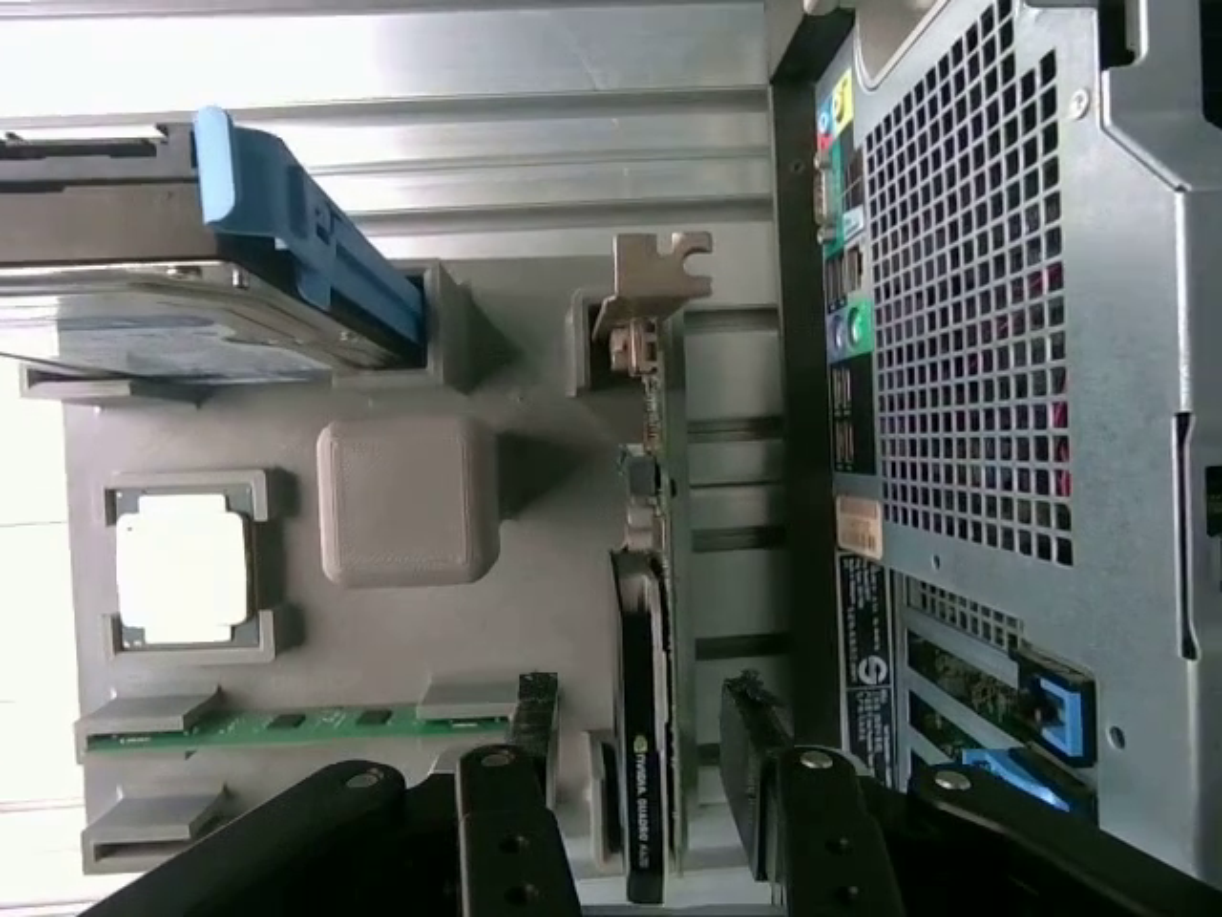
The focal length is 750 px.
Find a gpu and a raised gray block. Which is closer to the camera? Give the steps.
Gpu: at (642, 765), depth: about 19.5 cm
Raised gray block: at (405, 503), depth: about 12.7 cm
Depths: 12.7 < 19.5
Closer to the camera: raised gray block
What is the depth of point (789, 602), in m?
0.265
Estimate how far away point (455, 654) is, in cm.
26.8
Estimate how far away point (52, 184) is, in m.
0.114
